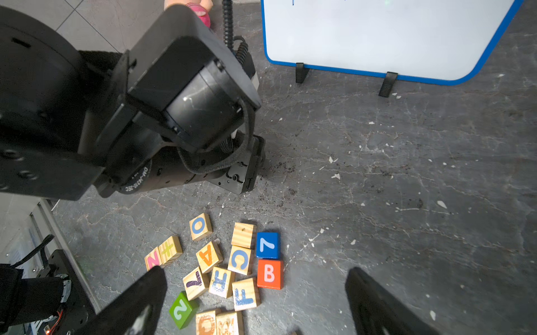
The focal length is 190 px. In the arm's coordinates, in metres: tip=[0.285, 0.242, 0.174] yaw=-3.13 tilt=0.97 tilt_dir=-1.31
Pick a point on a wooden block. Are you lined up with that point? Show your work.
Wooden block: pixel (196, 283)
Going straight down, the gripper lands at: (304, 271)
Offset right in the picture ≈ -0.147 m
Offset up in the picture ≈ -0.014 m
Picture right, in the arm's axes = (cos(yaw), sin(yaw)) = (cos(-3.13), sin(-3.13)) = (-1.000, -0.012)
Picture up, in the arm's axes = (-sin(yaw), cos(yaw)) = (0.012, -1.000)
Move = offset right × picture right + offset up × picture up = -0.147 × (-1.000, -0.012) + (-0.014) × (0.012, -1.000) = (0.147, 0.016) m
New position = tip + move = (0.285, 0.242) + (0.147, 0.016) = (0.432, 0.258) m
Distance to move = √(0.147² + 0.016²) = 0.148 m
Lined up (within 0.02 m)? 0.148 ≥ 0.02, so no
